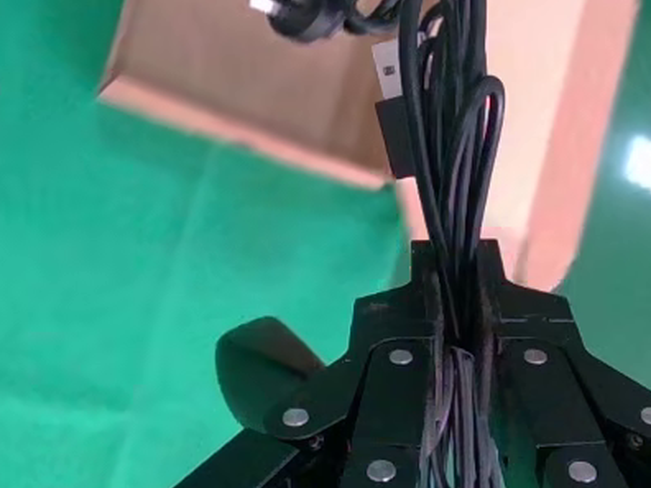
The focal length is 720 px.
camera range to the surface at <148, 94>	431mm.
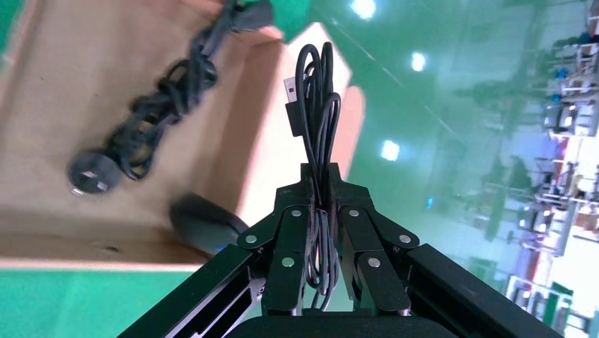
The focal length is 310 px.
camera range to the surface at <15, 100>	216mm.
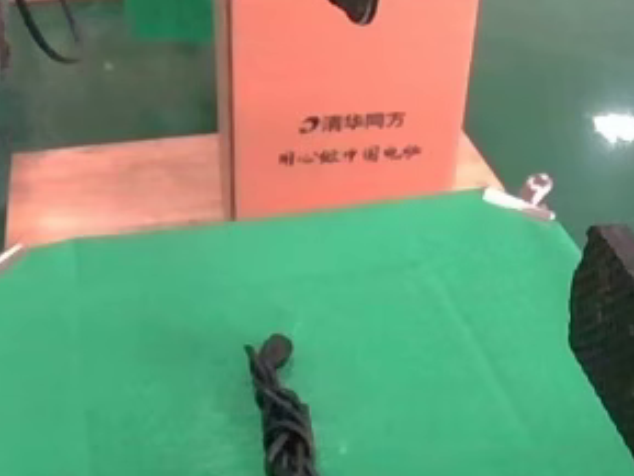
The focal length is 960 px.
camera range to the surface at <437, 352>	806mm.
